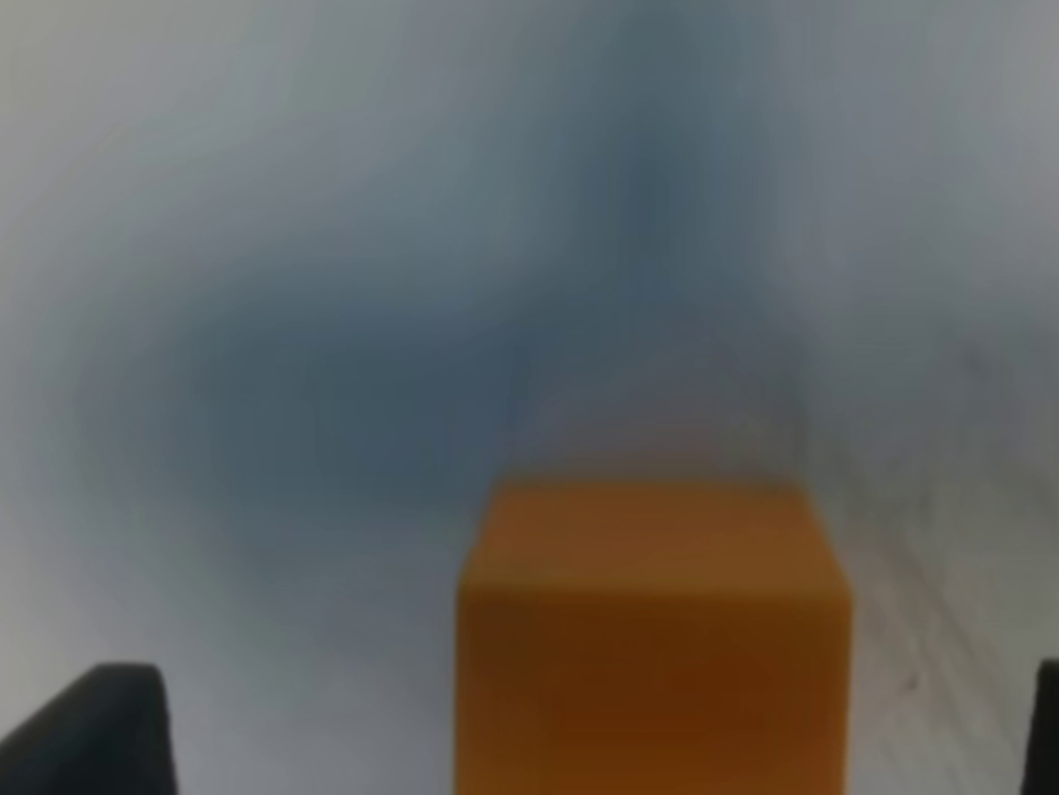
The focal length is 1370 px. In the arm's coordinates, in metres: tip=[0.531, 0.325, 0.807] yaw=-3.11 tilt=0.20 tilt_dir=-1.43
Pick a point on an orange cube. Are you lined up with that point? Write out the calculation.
Orange cube: at (652, 630)
Where the gripper would land: (614, 639)
Offset right in the picture ~ 0.004 m
Offset up in the picture ~ 0.001 m
Picture right, in the arm's axes = (cos(yaw), sin(yaw)) = (cos(-3.11), sin(-3.11)) = (-1.000, -0.032)
Picture up, in the arm's axes = (-sin(yaw), cos(yaw)) = (0.032, -1.000)
Move = offset right * picture right + offset up * picture up = 0.004 * (-1.000, -0.032) + 0.001 * (0.032, -1.000) = (-0.004, -0.001) m
Goal = tip + move = (0.531, 0.325) + (-0.004, -0.001) = (0.527, 0.324) m
Distance to move = sqrt((-0.004)**2 + (-0.001)**2) = 0.004 m
Lined up (within 0.02 m)? 0.004 < 0.02, so yes
